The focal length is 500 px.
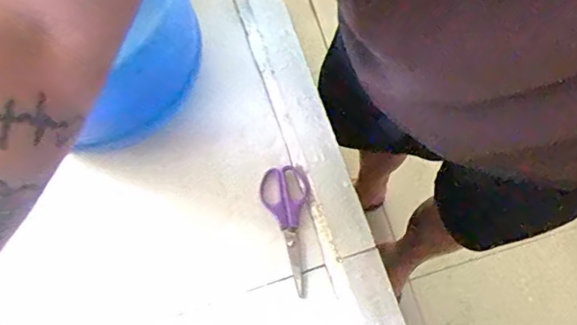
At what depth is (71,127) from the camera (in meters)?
0.285

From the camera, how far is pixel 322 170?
0.599 metres

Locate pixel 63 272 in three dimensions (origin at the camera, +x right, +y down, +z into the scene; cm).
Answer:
(-24.2, 11.9, 53.6)

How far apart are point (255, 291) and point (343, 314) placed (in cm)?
10.3

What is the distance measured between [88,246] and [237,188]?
0.586 feet

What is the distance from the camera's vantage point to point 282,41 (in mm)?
642

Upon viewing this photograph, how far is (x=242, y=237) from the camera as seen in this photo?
0.590 meters

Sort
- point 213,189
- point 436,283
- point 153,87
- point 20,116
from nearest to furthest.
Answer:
point 20,116, point 153,87, point 213,189, point 436,283

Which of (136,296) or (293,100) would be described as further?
(293,100)

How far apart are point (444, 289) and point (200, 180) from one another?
87.7 centimetres

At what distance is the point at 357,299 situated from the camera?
57.0 centimetres

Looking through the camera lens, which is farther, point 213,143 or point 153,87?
point 213,143

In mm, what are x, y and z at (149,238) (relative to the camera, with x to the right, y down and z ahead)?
(-159, 87, 570)

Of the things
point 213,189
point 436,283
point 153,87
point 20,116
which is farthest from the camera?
point 436,283

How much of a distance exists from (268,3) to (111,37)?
437mm

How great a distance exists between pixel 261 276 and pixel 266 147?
0.515ft

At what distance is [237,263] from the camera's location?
0.580 metres

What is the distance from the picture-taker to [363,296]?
1.869ft

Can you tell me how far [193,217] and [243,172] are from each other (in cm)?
8.0

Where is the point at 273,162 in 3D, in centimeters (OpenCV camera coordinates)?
(-1.9, 0.0, 60.7)

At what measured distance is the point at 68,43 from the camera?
0.246 m

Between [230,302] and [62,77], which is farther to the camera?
[230,302]

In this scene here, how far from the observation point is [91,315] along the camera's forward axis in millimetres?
539
